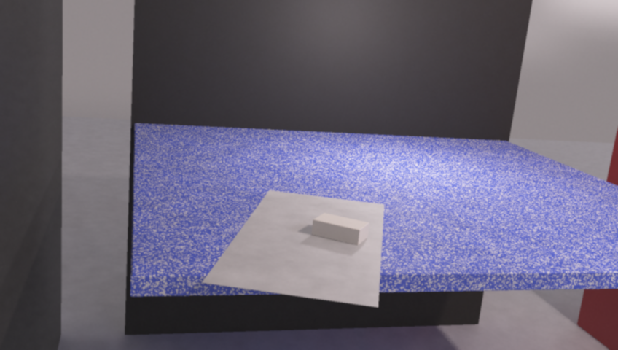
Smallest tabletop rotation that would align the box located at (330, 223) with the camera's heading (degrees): 67 deg
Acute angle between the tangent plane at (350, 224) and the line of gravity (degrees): 89 deg
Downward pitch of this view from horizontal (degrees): 14 deg
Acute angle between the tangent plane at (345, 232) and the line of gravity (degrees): 0 deg
